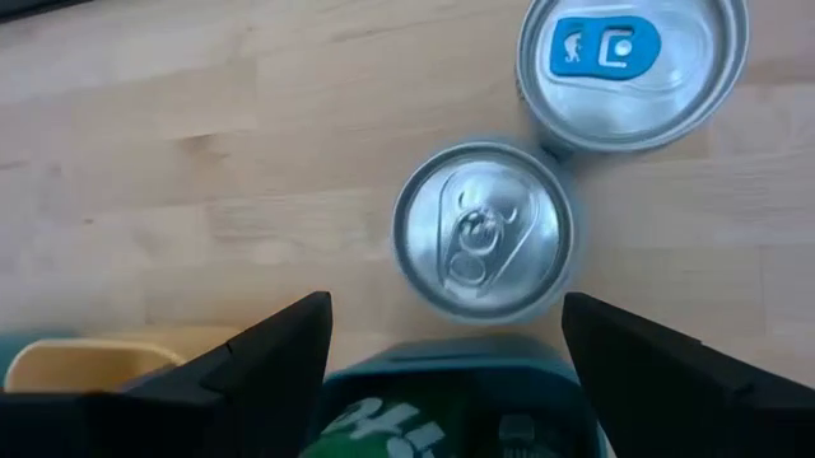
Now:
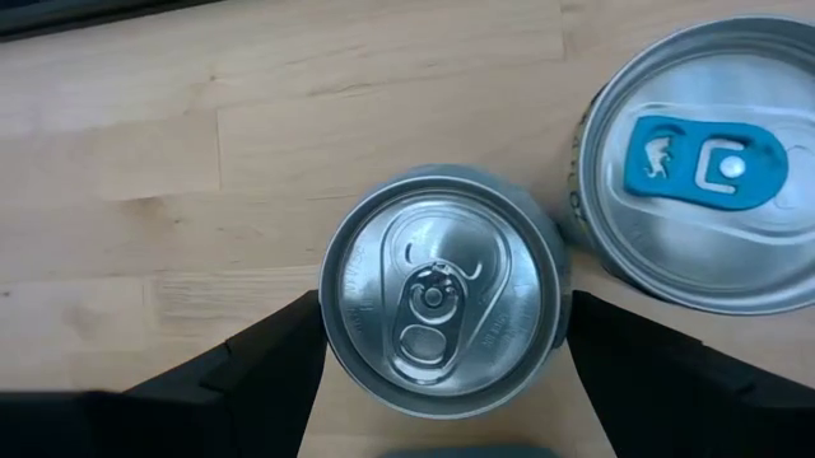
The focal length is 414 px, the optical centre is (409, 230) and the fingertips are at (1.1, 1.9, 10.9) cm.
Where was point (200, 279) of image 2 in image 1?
[246, 204]
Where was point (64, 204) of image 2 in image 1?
[131, 143]
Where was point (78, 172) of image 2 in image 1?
[141, 115]
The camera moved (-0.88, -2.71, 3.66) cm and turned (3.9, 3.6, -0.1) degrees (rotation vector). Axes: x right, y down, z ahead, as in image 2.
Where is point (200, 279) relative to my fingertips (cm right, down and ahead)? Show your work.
Same point in image 1: (246, 204)
Lens distortion: small
Corrected for the turn = (246, 204) rotated by (-3.9, -3.6, 0.1) degrees = (216, 232)
Disparity in y = 232 - 279 = -47 px
Pixels from centre = 232 - 230 = 2 px
Depth = (focal length * move down - pixels from centre * move ahead) / disparity = (414 * (-2.71) - 2 * 3.66) / (-47) = (-1121.94 - 7.32) / (-47) = -1129.26 / (-47) = 24.0 cm
Right of the camera = (x - centre x) * depth / focal length = (200 - 409) * 24.0 / 414 = -12.1 cm
Down from the camera = (y - centre y) * depth / focal length = (279 - 230) * 24.0 / 414 = 2.8 cm
From the fingertips = (right, down, depth) - fingertips = (-12.1, 2.8, 24.0) - (1.1, 1.9, 10.9) = (-13.2, 0.9, 13.1) cm
Would the fingertips close on that exact spot? no
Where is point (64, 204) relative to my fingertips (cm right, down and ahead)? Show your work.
Same point in image 1: (131, 143)
Lens distortion: small
Corrected for the turn = (131, 143) rotated by (-3.9, -3.6, 0.1) degrees = (95, 168)
Disparity in y = 168 - 204 = -36 px
Pixels from centre = 168 - 230 = -62 px
Depth = (focal length * move down - pixels from centre * move ahead) / disparity = (414 * (-2.71) - (-62) * 3.66) / (-36) = (-1121.94 - (-226.92)) / (-36) = -895.02 / (-36) = 24.9 cm
Right of the camera ≈ -21.1 cm
Down from the camera ≈ -1.6 cm
From the fingertips = (right, down, depth) - fingertips = (-21.1, -1.6, 24.9) - (1.1, 1.9, 10.9) = (-22.2, -3.5, 14.0) cm
Would the fingertips close on that exact spot? no
